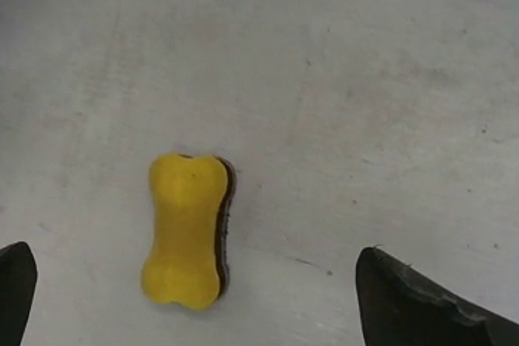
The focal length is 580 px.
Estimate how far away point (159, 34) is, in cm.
29.5
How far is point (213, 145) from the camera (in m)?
0.287
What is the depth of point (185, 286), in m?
0.273
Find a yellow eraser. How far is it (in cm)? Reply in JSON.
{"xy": [184, 228], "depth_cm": 27.3}
